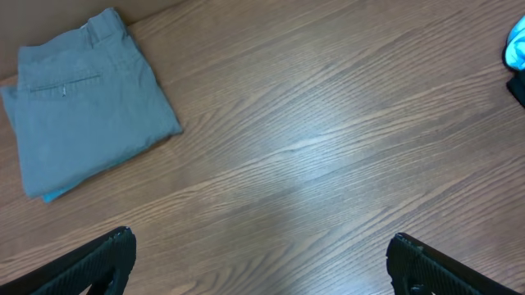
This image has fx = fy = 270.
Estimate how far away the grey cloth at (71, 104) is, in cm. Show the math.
Real span ≈ 25.7 cm
Edge pixels: (16, 134), (147, 65)
Span in pixels = √((147 - 16)² + (134 - 65)²) = 148 px
Depth = focal length × real span / span in pixels = 270 × 25.7 / 148 = 46.9 cm
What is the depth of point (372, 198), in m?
0.465
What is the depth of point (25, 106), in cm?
46.8
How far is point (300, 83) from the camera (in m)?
0.513
